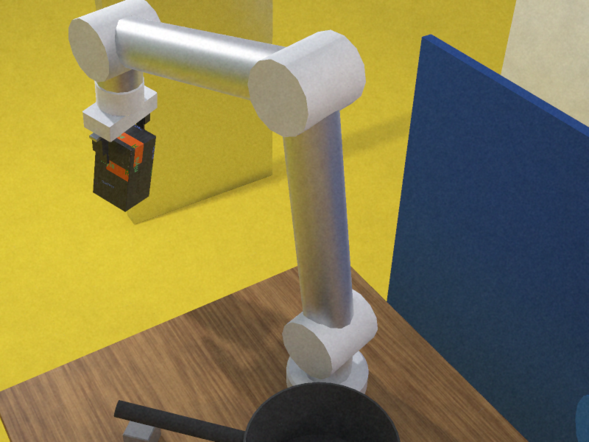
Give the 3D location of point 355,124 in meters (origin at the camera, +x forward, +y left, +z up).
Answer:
(3.321, -0.260, 0.412)

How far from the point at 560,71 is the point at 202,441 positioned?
6.937ft

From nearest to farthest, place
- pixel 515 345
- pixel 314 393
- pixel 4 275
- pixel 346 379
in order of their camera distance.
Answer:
pixel 314 393 → pixel 346 379 → pixel 515 345 → pixel 4 275

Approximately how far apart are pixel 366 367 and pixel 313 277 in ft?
0.74

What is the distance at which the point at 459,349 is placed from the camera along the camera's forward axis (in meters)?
1.48

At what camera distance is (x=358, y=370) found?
1.17 meters

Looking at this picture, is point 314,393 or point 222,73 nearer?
point 222,73

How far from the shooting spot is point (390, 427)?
101.0 centimetres

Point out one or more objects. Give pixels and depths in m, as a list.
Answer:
- box [126,169]: 1.279 m

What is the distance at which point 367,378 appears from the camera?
3.827 feet

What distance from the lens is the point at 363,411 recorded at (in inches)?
41.56

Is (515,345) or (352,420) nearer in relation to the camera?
(352,420)

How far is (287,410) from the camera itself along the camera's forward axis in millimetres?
1070

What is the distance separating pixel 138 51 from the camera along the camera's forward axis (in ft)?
3.46

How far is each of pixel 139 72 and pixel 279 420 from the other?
1.806 feet

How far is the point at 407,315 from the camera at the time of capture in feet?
5.26

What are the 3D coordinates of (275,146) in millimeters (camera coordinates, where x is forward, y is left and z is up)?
(3183, 77, 307)

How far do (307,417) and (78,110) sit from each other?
2.58 meters
